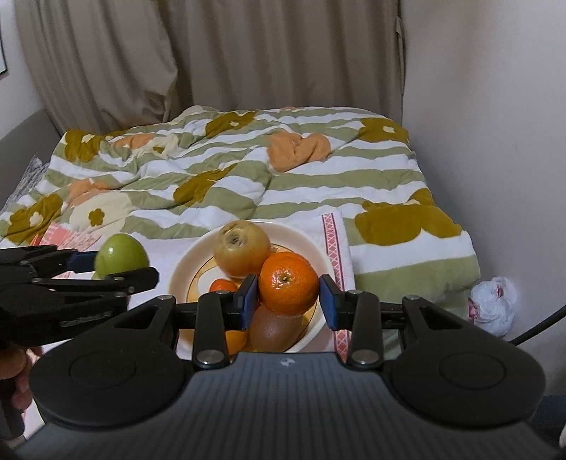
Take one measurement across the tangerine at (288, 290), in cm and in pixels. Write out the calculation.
Actual size ≈ 3.4 cm
Opposite edges: (288, 252), (288, 316)
Size in the image = 316 - 252 = 64 px
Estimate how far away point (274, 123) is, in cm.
102.4
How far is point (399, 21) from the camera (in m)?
0.858
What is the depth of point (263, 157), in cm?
79.7
